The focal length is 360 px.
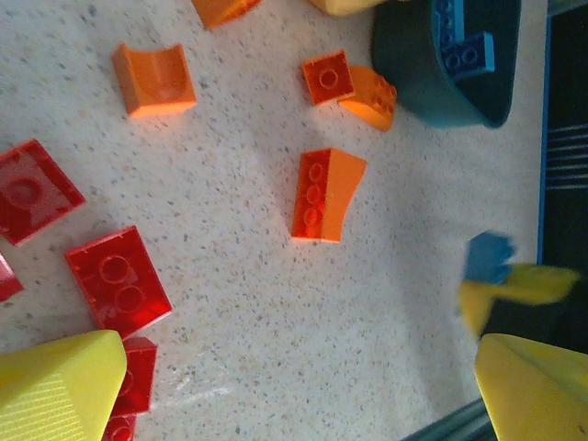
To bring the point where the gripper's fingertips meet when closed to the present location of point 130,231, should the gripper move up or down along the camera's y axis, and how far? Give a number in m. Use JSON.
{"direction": "up", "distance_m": 0.029}

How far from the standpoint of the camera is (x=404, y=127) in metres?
0.353

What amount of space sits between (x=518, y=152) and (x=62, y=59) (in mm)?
608

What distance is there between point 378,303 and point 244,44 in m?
0.240

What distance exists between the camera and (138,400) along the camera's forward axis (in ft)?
0.558

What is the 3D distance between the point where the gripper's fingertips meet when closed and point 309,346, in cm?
19.0

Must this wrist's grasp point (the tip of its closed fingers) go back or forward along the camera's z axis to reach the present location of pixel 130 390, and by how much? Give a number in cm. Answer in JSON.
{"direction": "forward", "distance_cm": 7.6}

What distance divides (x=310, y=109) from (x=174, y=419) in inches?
8.87

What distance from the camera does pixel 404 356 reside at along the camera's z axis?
0.356m

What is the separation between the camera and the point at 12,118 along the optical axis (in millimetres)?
156

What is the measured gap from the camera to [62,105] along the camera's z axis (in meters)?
0.168

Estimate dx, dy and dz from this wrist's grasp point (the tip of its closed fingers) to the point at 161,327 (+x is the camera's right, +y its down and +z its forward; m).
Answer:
(-0.076, 0.026, 0.106)

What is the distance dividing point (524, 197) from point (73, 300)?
0.638 meters

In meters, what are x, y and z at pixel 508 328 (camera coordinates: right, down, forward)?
(0.136, 0.069, 0.225)

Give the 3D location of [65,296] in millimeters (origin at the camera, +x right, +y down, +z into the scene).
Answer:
(-109, 37, 169)

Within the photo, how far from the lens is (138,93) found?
173 mm

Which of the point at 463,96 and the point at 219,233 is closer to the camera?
the point at 219,233

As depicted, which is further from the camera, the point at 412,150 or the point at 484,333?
the point at 412,150

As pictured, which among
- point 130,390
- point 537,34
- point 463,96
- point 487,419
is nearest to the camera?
point 130,390

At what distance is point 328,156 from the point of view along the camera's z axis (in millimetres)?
244

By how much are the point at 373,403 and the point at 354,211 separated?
177mm

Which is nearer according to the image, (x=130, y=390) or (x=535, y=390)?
(x=535, y=390)

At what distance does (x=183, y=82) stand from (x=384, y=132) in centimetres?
20.2

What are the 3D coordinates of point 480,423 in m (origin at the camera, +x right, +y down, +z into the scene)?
(0.248, 0.269, 0.469)

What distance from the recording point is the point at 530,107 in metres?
0.596

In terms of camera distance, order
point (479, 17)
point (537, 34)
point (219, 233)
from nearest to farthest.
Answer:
point (219, 233), point (479, 17), point (537, 34)

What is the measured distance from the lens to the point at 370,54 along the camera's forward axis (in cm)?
31.7
